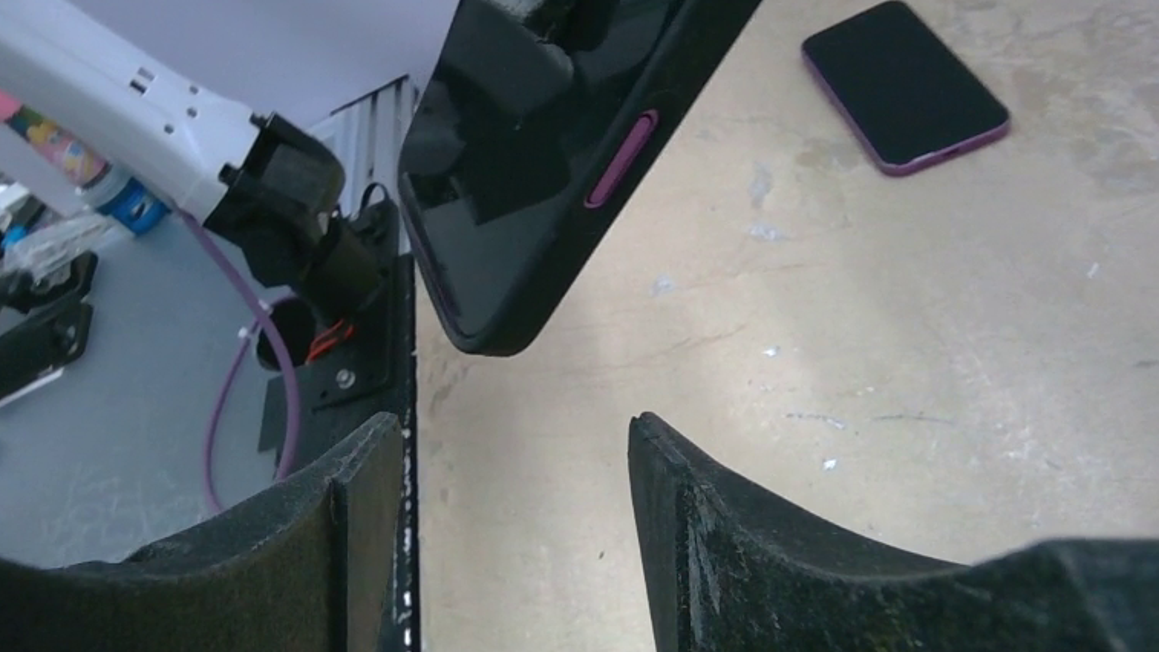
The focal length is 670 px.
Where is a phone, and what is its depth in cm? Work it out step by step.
Position in the image: (917, 104)
Edge pixels: (852, 124), (952, 54)
Size in pixels = √((952 - 852)² + (124 - 54)²) = 122 px
Physical size ≈ 7.5 cm
Distance from the camera = focal length × physical size / size in pixels = 670 × 7.5 / 122 = 41.2 cm
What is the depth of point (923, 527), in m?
0.289
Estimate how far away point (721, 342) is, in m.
0.381
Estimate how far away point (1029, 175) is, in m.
0.354
